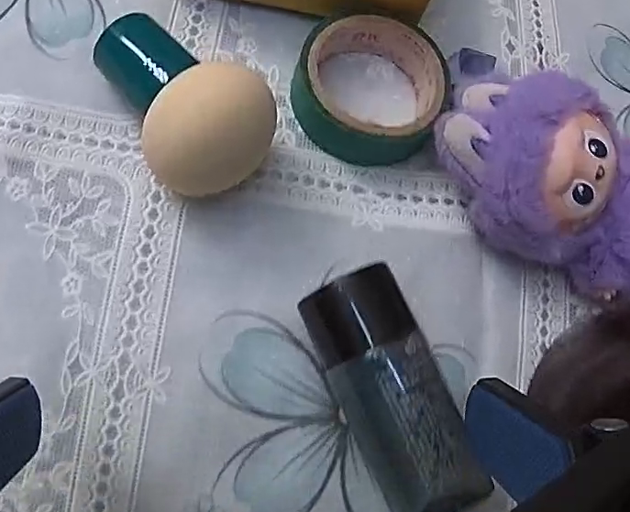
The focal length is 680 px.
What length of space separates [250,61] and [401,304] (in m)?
0.094

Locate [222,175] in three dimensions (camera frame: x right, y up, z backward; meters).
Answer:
(-0.024, 0.021, -0.180)

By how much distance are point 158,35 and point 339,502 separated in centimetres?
14.0

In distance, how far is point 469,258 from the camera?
0.682 ft

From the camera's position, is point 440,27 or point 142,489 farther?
point 440,27

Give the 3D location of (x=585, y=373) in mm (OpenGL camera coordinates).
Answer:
(72, -31, -170)

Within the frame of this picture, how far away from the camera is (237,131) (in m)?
0.171

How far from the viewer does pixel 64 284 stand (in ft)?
0.594

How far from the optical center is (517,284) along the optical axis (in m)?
0.210

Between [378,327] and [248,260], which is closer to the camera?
[378,327]

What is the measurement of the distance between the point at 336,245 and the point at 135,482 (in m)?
0.088

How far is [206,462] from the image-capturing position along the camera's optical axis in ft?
0.578

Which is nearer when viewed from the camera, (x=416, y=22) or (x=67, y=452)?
(x=67, y=452)

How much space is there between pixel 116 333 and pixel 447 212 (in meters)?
0.105

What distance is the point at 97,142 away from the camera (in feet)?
0.638

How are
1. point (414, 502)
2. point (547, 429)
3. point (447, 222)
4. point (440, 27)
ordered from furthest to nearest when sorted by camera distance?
point (440, 27) > point (447, 222) > point (414, 502) > point (547, 429)

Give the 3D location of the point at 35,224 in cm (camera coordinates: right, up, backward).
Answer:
(-7.9, 0.8, -18.4)

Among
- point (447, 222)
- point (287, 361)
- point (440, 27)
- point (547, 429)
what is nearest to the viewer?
point (547, 429)

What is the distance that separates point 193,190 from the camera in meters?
0.183

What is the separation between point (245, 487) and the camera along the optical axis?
0.176 metres

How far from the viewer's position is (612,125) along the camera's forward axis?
7.58 inches

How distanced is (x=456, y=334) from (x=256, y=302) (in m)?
0.060
